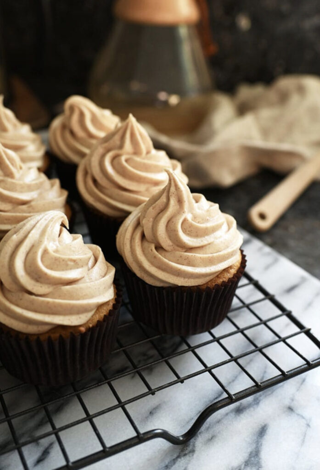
A gripper closing on the cupcake seen at (180, 260) needs an opening of about 63 mm.
The camera is separated from the dark brown cupcake liner seen at (180, 304) by 441 mm.
The distance of the dark brown cupcake liner seen at (180, 304) from the cupcake seen at (180, 260) is about 27 mm.
